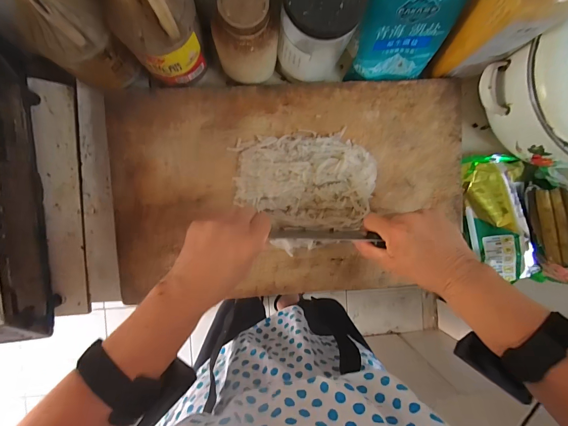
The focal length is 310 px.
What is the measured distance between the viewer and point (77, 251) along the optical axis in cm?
42.9

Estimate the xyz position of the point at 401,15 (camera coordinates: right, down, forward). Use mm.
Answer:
(133, -223, 350)

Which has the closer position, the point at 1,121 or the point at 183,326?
the point at 183,326

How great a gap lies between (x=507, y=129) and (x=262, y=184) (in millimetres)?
354

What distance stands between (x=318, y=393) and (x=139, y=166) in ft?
1.093

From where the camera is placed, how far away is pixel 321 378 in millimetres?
271

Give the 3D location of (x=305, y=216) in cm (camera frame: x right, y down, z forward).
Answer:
(2.9, 0.4, 40.9)

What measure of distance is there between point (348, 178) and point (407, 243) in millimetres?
130

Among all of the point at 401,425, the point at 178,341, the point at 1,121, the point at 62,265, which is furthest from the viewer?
the point at 62,265

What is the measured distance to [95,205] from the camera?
1.421 ft

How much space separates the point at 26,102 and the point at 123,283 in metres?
0.263

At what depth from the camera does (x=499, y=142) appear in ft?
1.514

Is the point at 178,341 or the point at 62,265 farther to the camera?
the point at 62,265

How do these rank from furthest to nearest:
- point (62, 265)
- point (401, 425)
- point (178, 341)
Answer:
point (62, 265) → point (178, 341) → point (401, 425)

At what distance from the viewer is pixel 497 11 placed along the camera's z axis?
0.333 metres

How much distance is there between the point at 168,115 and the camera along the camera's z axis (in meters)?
0.404

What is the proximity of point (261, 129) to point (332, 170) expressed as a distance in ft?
0.359

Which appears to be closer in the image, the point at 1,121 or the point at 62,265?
the point at 1,121

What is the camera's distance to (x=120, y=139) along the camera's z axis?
1.307 feet

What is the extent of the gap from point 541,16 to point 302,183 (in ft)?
1.047

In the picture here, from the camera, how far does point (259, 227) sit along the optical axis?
1.066 feet

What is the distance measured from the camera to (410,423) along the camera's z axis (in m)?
0.227

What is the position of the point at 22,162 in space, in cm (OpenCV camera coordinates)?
(-31.4, -6.1, 37.4)
